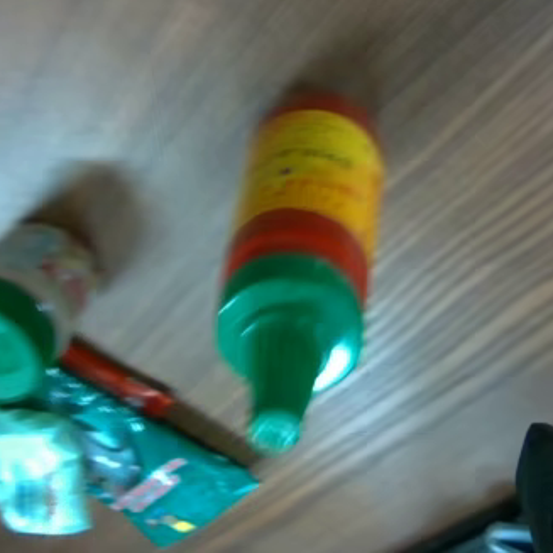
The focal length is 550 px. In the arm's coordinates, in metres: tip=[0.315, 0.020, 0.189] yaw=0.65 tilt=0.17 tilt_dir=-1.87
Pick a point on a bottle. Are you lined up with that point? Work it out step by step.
Bottle: pixel (301, 247)
Spot straight below the gripper: (283, 284)
Offset right in the image ≈ 0.004 m
Offset up in the image ≈ 0.002 m
Image right, in the arm's axes = (cos(yaw), sin(yaw)) = (cos(0.65), sin(0.65)) = (0.796, 0.605)
Image up, in the arm's axes = (-sin(yaw), cos(yaw)) = (-0.605, 0.796)
Move = offset right * image right + offset up * image up = 0.004 * (0.796, 0.605) + 0.002 * (-0.605, 0.796) = (0.002, 0.004) m
Goal = tip + move = (0.315, 0.020) + (0.002, 0.004) = (0.317, 0.024) m
Length of the move = sqrt(0.002^2 + 0.004^2) = 0.004 m
Lined up (within 0.02 m)? 0.004 < 0.02, so yes
